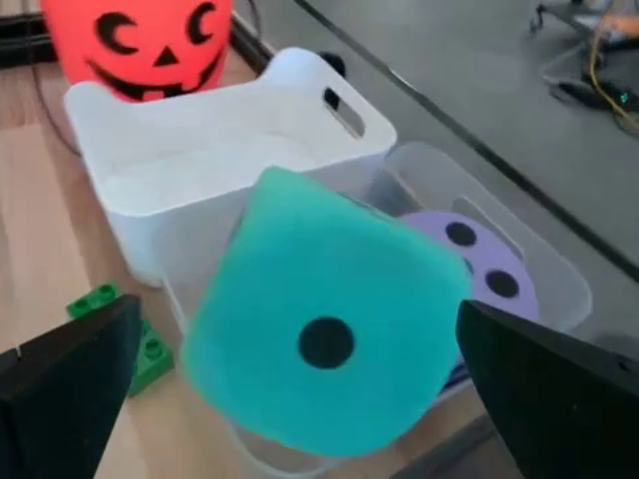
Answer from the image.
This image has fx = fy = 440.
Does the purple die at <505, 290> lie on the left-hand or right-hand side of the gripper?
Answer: Right
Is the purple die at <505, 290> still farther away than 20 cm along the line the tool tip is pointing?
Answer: No
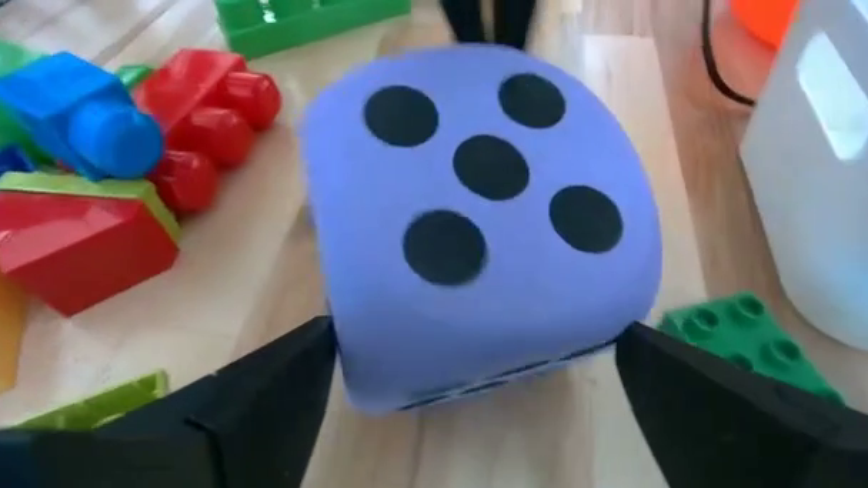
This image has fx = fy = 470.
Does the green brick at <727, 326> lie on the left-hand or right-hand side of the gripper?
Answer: Right
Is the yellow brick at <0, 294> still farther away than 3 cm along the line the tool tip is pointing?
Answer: Yes
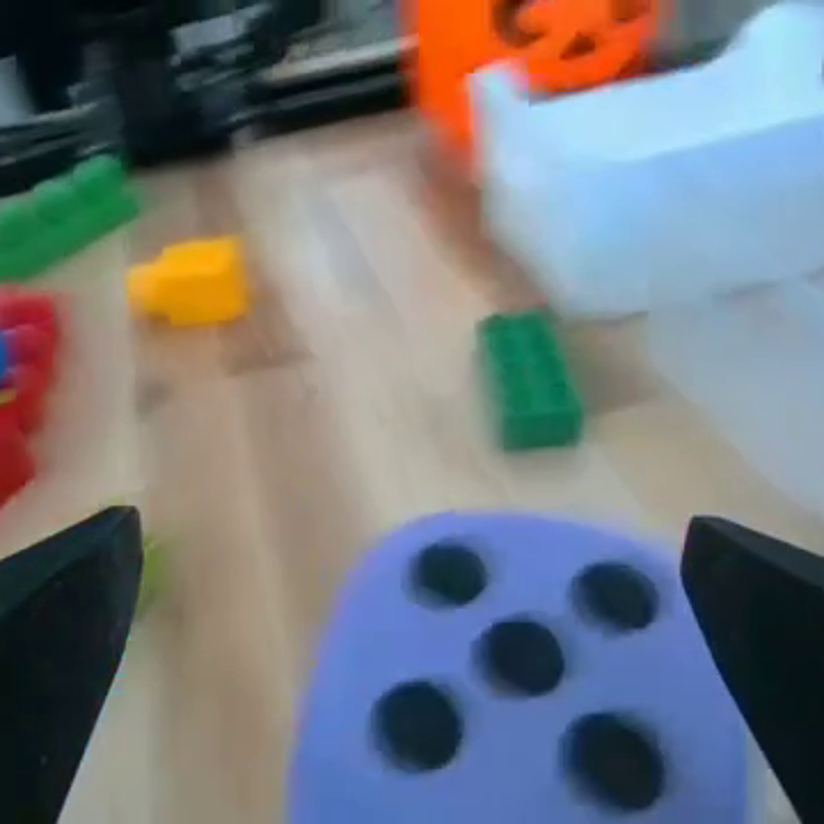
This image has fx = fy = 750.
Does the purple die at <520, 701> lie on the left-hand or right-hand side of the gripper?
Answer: Right
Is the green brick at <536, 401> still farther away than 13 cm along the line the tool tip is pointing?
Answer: Yes
